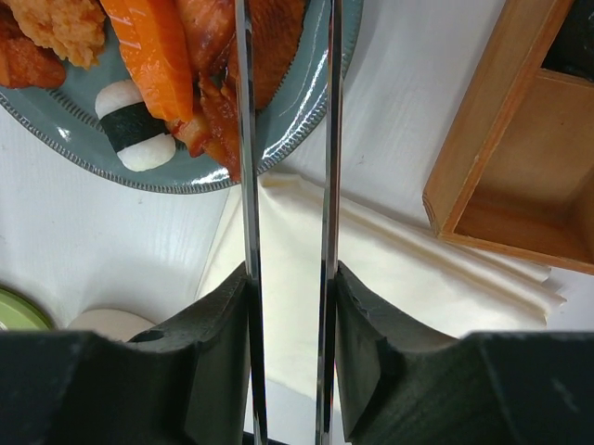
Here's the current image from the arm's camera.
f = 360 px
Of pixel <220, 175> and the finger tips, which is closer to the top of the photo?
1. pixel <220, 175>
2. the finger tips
1
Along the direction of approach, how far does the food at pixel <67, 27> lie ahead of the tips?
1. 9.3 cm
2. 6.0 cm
1
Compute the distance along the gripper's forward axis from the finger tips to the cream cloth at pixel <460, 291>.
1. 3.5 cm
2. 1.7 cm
1
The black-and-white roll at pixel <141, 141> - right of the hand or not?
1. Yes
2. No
2
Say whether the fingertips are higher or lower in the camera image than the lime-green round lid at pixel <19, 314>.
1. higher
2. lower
1
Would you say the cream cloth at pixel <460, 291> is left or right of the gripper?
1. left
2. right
2
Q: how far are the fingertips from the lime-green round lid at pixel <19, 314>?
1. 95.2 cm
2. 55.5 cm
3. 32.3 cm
3
